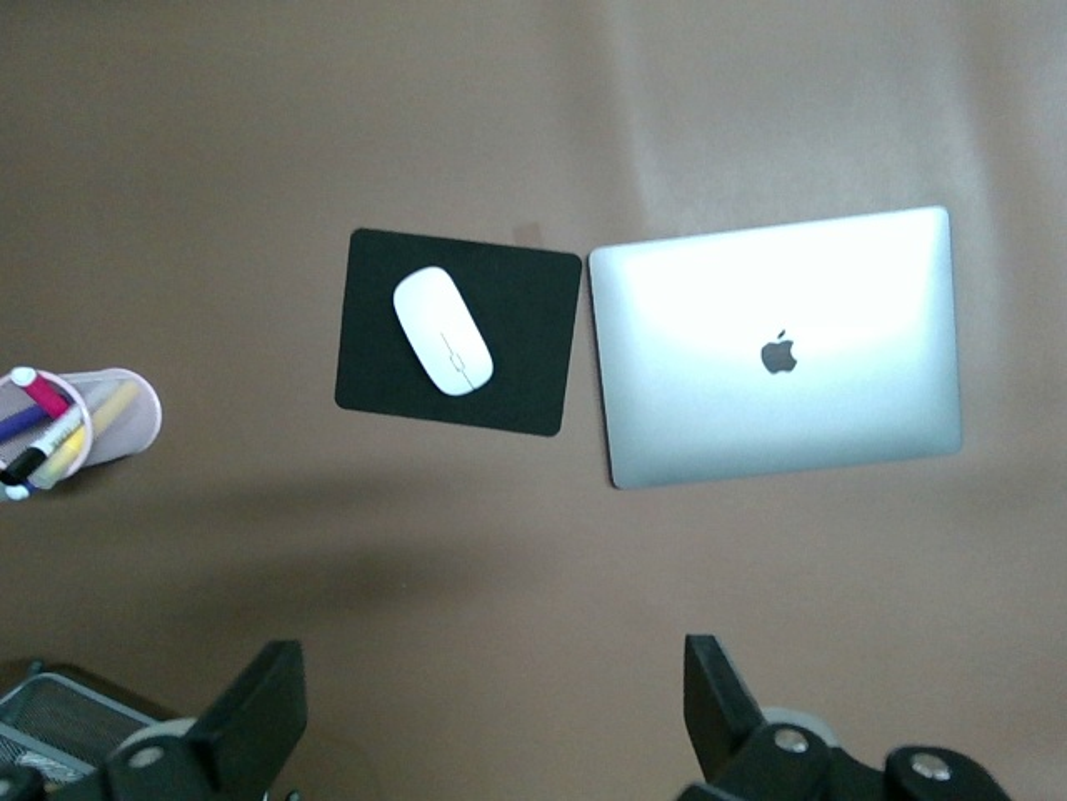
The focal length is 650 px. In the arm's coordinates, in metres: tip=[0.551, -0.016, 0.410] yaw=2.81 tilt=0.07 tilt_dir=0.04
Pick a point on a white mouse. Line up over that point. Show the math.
White mouse: pixel (435, 317)
Going straight down, the gripper lands at: (558, 424)
Error right in the picture ≈ -0.103 m
Error up in the picture ≈ 0.096 m
Picture right, in the arm's axes = (cos(yaw), sin(yaw)) = (cos(2.81), sin(2.81)) = (-0.946, 0.326)
Picture up, in the arm's axes = (-sin(yaw), cos(yaw)) = (-0.326, -0.946)
Move = error right × picture right + error up × picture up = -0.103 × (-0.946, 0.326) + 0.096 × (-0.326, -0.946) = (0.066, -0.124) m
Target = tip + move = (0.551, -0.016) + (0.066, -0.124) = (0.617, -0.140) m
Distance to move = √(0.066² + (-0.124)²) = 0.140 m
Already lined up (within 0.02 m)? 0.140 ≥ 0.02, so no
